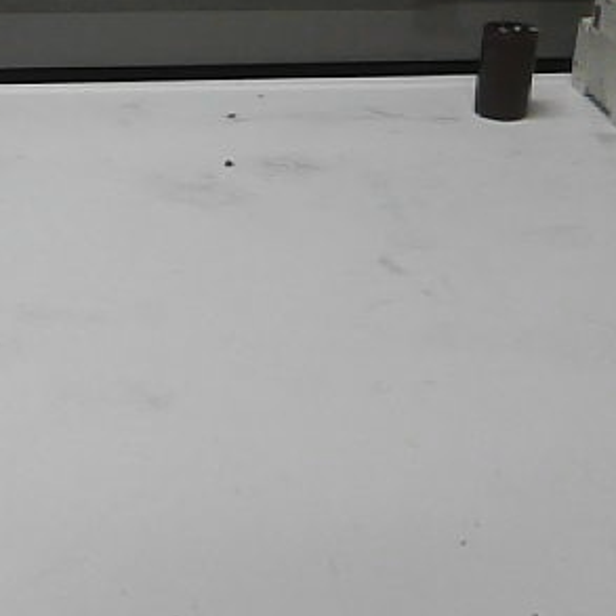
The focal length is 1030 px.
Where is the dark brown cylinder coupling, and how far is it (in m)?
(505, 74), 0.578 m
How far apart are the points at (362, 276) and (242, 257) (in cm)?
5.4
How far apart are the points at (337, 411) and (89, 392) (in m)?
0.089
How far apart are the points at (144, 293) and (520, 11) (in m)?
0.354
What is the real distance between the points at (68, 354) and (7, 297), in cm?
5.1
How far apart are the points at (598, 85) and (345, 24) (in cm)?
15.4
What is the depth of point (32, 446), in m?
0.351
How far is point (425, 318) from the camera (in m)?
0.416
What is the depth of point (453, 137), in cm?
57.3
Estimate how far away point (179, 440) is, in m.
0.353
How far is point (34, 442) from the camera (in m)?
0.353
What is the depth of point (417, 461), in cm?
34.1
